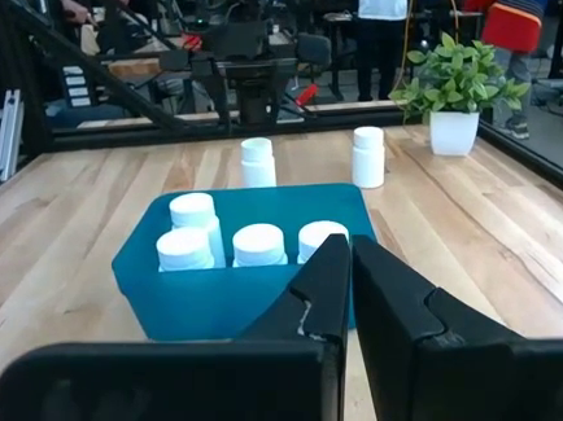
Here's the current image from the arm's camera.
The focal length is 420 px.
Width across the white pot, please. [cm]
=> 6.3
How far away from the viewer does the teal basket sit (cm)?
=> 28.7
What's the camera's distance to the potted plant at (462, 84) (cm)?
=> 56.8
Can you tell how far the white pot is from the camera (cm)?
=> 59.5
